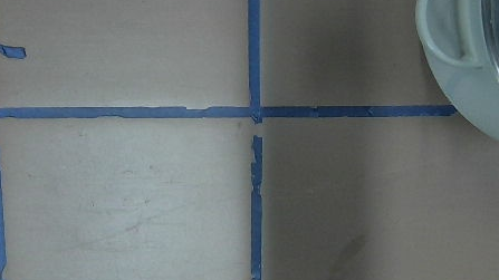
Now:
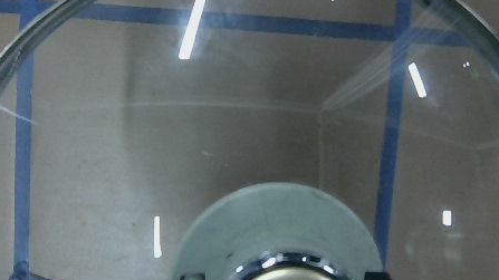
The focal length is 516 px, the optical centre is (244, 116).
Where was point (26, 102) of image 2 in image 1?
out of view
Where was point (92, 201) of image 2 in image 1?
out of view
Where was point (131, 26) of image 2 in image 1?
out of view
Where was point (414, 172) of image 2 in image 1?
out of view
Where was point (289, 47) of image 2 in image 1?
out of view
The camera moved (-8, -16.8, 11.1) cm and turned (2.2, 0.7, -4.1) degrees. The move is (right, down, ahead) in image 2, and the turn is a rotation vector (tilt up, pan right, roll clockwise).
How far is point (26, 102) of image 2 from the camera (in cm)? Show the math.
Same point in image 1: out of view, so can't triangulate
Depth by eye ≈ 33.2 cm
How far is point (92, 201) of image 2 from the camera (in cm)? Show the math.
Same point in image 1: out of view, so can't triangulate
Depth by eye ≈ 33.9 cm
